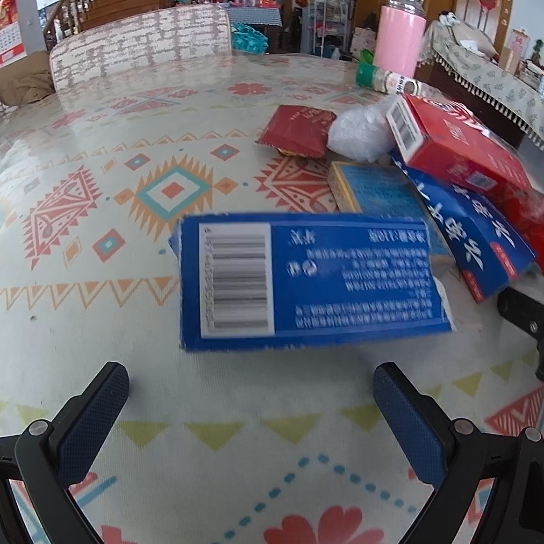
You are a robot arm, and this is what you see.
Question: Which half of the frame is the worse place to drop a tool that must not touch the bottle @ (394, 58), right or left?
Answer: right

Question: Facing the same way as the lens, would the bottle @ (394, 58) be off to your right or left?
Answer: right

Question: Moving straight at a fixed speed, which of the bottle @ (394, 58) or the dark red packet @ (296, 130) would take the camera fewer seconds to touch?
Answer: the dark red packet

